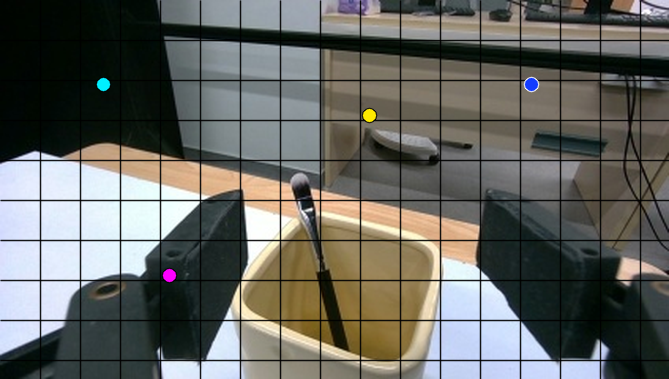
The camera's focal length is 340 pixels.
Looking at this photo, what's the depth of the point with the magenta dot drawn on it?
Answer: 6.8 centimetres.
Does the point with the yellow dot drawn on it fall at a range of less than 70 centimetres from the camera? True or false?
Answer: False.
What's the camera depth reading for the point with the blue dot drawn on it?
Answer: 111.0 centimetres.
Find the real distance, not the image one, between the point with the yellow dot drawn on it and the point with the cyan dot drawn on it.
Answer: 105.9 centimetres.
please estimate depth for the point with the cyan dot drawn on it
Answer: 133.1 centimetres.
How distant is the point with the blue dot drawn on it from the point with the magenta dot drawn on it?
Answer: 129.2 centimetres.
